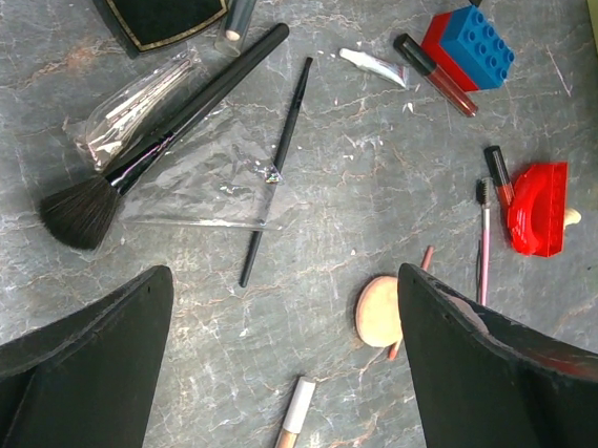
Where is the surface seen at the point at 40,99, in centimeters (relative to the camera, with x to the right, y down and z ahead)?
(-13.6, -6.6, 23.3)

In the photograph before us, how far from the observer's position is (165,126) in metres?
0.260

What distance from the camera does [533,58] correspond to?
1.480 feet

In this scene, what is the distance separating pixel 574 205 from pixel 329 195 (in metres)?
0.352

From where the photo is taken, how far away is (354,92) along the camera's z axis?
1.116ft

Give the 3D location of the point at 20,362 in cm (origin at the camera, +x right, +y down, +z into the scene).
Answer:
(-4.5, 2.2, 7.2)

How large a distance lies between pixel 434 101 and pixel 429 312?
0.310 metres

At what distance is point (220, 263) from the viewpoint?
30.1 cm

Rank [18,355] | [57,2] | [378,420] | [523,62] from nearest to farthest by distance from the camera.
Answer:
1. [18,355]
2. [57,2]
3. [378,420]
4. [523,62]

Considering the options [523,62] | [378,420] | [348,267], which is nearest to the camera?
[348,267]

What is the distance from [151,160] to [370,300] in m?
0.202

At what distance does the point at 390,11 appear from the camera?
347 millimetres

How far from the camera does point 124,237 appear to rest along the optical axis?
26.6 cm

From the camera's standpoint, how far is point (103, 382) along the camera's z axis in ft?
0.301

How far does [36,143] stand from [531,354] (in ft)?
0.807

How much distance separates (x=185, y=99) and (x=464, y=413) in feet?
0.770

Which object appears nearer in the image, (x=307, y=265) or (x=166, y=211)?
(x=166, y=211)

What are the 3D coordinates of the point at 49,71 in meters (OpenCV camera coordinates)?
(-0.131, -0.080, 0.233)

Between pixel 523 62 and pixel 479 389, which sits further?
pixel 523 62

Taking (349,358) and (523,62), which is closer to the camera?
(349,358)

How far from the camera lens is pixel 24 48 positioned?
0.226 meters

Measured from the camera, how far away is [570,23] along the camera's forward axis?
1.564ft

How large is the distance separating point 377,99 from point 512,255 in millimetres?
242
